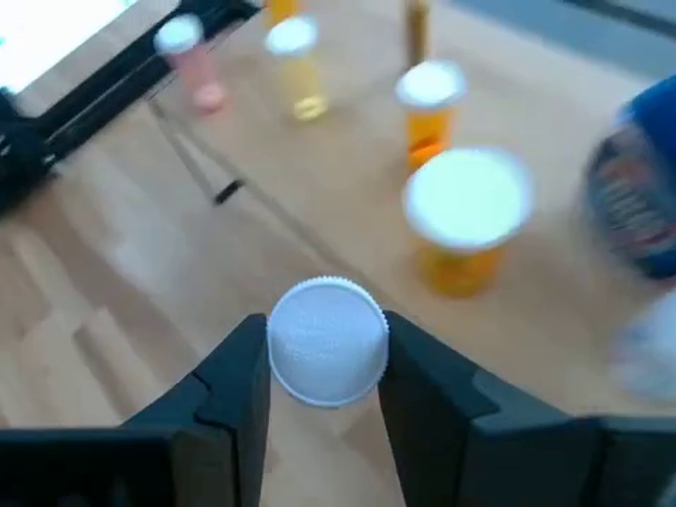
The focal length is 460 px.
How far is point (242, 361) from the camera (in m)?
0.079
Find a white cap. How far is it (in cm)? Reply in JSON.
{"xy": [326, 331], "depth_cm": 9.3}
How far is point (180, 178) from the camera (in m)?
0.510
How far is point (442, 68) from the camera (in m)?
0.216
